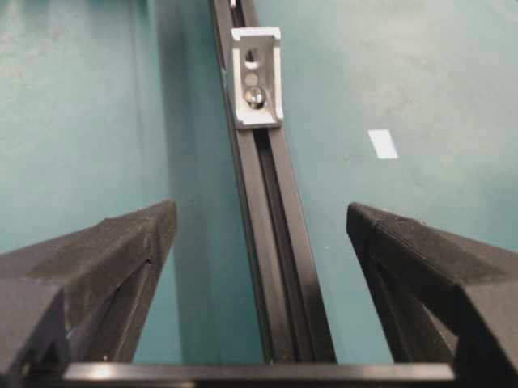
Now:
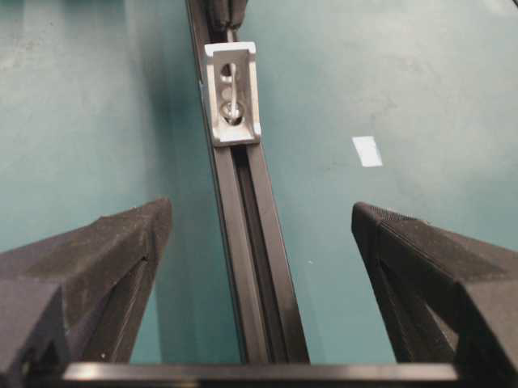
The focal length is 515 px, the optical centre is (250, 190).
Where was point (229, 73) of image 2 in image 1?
[252, 60]
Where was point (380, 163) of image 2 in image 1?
[396, 156]
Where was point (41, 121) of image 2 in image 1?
[66, 106]
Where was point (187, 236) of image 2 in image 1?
[207, 219]
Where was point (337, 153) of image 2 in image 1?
[354, 145]
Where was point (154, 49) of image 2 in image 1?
[175, 42]
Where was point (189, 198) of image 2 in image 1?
[209, 183]
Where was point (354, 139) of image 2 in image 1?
[370, 132]
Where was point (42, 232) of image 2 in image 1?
[65, 211]
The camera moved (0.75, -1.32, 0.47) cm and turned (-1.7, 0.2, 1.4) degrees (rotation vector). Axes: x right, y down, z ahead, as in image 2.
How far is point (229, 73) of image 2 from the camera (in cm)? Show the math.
Match in image 1: (252, 60)
Lens distortion: small
With the camera's turn undone = (252, 60) rotated by (1.7, -0.2, -1.4) degrees = (247, 44)
Disparity in y = 44 − 73 = -29 px
Pixels from centre = 44 − 190 = -146 px
Depth = (focal length × move down − pixels from centre × move ahead) / disparity = (515 × (-1.32) − (-146) × 0.47) / (-29) = (-679.8 − (-68.62)) / (-29) = -611.18 / (-29) = 21.1 cm
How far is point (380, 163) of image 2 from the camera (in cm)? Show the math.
Match in image 1: (396, 156)
Lens distortion: small
With the camera's turn undone = (396, 156) rotated by (1.7, -0.2, -1.4) degrees = (393, 137)
Disparity in y = 137 − 163 = -26 px
Pixels from centre = 137 − 190 = -53 px
Depth = (focal length × move down − pixels from centre × move ahead) / disparity = (515 × (-1.32) − (-53) × 0.47) / (-26) = (-679.8 − (-24.91)) / (-26) = -654.89 / (-26) = 25.2 cm
